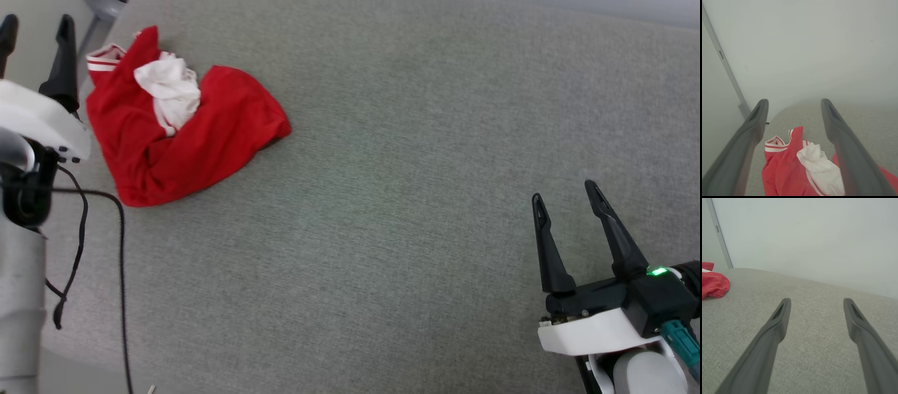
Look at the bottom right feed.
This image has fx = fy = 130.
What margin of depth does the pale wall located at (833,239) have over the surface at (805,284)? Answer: Roughly 0.078 meters.
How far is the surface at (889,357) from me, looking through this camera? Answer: Close to 0.056 meters.
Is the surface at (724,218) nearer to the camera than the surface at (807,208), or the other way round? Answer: I'd say the surface at (807,208).
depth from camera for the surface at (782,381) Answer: 0.153 meters, roughly.
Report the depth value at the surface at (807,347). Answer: Looks like 0.187 meters.
